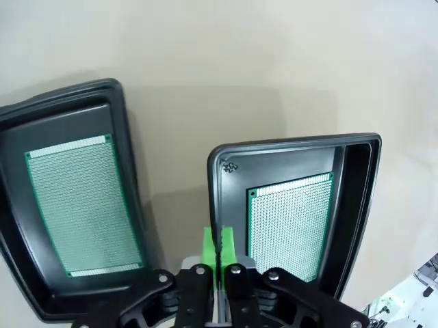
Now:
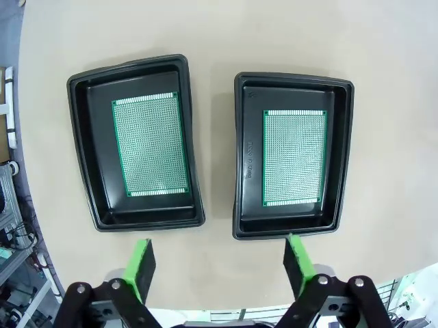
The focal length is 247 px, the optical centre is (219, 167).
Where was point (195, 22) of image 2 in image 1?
[135, 29]
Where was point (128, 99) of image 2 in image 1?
[46, 149]
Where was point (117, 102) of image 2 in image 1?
[31, 153]
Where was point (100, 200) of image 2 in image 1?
[36, 283]
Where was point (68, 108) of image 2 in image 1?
out of view
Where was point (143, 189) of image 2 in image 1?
[87, 268]
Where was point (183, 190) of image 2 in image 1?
[137, 265]
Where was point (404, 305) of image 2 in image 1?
[384, 310]
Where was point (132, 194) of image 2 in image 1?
[73, 274]
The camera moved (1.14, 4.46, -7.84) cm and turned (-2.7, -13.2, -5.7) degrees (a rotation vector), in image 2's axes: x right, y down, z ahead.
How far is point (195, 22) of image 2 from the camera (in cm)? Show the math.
In image 1: (135, 29)
Lens distortion: too large to triangulate
Depth by eye: about 24.5 cm
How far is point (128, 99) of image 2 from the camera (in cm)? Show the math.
In image 1: (46, 149)
Lens distortion: too large to triangulate
Depth by eye: about 26.4 cm
